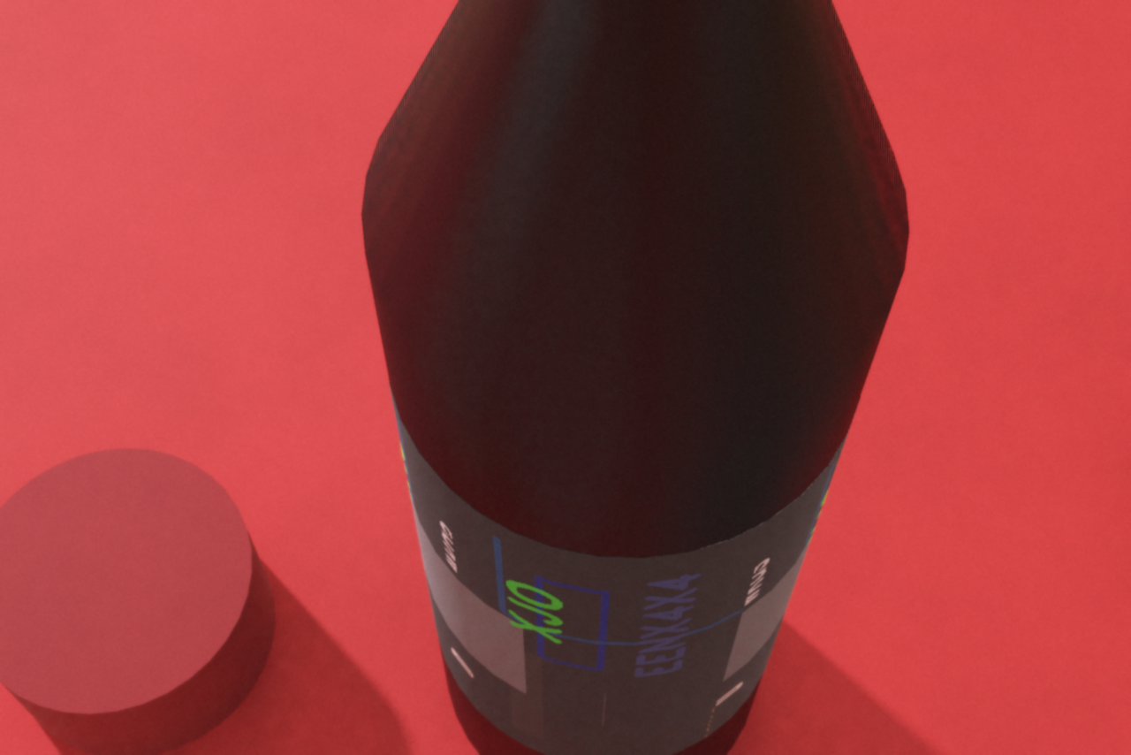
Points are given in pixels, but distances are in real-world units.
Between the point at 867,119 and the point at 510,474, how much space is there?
0.220 feet

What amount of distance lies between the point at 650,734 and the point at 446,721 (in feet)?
0.254

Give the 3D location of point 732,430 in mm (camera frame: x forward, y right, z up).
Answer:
(198, 21, -7)

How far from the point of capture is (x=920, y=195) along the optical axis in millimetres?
446

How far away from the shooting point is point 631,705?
0.289m

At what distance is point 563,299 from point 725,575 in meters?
0.075

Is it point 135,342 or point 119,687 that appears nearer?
point 119,687

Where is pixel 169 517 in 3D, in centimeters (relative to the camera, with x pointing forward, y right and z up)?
(35.8, -9.1, -3.2)

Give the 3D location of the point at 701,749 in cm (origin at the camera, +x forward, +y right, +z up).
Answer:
(33.4, 2.9, -8.0)

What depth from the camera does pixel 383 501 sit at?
0.398 metres

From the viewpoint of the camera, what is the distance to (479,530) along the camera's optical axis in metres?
0.238

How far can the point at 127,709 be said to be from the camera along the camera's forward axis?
0.336 metres

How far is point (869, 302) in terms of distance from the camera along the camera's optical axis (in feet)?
0.662

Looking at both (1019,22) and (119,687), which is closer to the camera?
(119,687)

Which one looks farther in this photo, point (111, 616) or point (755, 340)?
point (111, 616)

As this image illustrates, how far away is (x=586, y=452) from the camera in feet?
0.657

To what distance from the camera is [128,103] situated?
46.2cm

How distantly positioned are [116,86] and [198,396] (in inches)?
4.42

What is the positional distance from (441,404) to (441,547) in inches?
2.32

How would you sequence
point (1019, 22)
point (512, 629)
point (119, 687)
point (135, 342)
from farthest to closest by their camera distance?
1. point (1019, 22)
2. point (135, 342)
3. point (119, 687)
4. point (512, 629)

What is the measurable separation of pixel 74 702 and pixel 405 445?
134 mm

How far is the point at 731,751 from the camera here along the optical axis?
1.201 feet

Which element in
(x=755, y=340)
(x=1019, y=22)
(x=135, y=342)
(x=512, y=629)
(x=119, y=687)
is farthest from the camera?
(x=1019, y=22)
